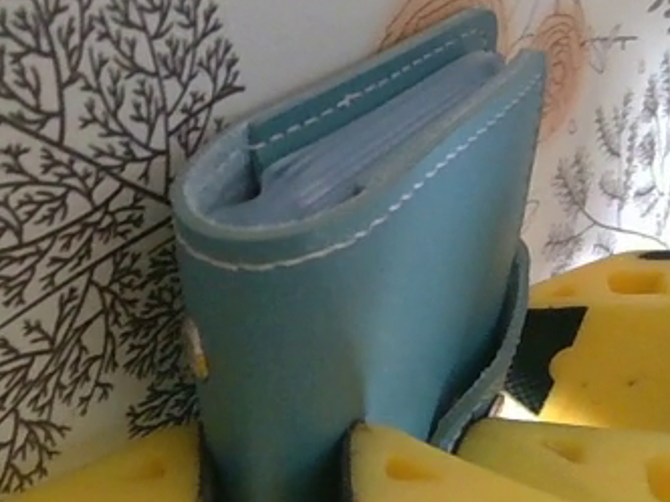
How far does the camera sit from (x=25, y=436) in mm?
82

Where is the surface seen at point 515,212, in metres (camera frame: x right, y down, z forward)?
(0.027, -0.006, 0.120)

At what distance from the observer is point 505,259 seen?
0.403 ft

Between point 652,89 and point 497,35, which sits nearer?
point 497,35

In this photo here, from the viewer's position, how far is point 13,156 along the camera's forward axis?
0.070 m

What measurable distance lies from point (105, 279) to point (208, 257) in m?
0.020

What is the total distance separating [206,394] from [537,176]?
10.7 centimetres

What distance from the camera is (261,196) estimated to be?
0.082 m

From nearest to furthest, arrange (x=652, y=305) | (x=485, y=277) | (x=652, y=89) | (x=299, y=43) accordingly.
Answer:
(x=299, y=43) → (x=485, y=277) → (x=652, y=305) → (x=652, y=89)

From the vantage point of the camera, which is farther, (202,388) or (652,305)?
(652,305)

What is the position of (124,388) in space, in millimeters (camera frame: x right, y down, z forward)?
(-25, 16, 92)

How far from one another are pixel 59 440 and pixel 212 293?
0.030 m

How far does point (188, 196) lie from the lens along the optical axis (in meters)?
0.076

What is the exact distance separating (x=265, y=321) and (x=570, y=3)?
0.110 meters

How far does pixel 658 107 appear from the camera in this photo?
0.216m

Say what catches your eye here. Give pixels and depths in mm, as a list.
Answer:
- credit cards (366,146): 90 mm
- card holder (376,281): 80 mm

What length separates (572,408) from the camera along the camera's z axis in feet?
0.508

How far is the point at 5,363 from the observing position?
3.03 inches
